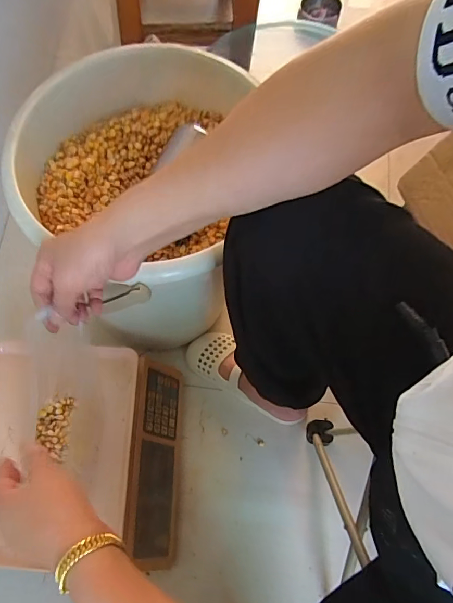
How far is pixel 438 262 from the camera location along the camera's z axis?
1.307 ft

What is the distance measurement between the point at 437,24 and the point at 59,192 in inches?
17.12

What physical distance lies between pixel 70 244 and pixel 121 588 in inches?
10.97

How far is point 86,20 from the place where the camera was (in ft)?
5.50

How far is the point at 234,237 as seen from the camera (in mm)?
380

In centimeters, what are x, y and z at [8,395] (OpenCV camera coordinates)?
(-33.9, 14.6, 54.7)

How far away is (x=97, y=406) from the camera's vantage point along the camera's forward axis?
1.772 ft

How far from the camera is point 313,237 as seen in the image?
0.38 metres

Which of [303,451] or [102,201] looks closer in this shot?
[102,201]

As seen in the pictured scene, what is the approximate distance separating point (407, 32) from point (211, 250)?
0.23 m

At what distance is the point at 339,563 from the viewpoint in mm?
574

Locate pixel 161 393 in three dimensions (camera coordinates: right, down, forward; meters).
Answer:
(-0.114, 0.163, 0.642)

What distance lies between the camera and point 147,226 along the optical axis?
0.34 meters

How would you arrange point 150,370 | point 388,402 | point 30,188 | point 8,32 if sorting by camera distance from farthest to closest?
point 8,32, point 150,370, point 30,188, point 388,402

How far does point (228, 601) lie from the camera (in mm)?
524

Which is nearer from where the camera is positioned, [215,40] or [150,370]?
[150,370]

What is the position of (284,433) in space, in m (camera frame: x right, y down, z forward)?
(0.097, 0.241, 0.678)

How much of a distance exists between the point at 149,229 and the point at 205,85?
35.6 centimetres

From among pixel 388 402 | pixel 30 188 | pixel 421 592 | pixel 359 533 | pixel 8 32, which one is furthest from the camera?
pixel 8 32

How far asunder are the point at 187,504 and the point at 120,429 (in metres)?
0.19

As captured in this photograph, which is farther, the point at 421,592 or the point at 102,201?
the point at 102,201

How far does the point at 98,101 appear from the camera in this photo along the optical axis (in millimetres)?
610

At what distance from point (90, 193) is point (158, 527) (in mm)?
501
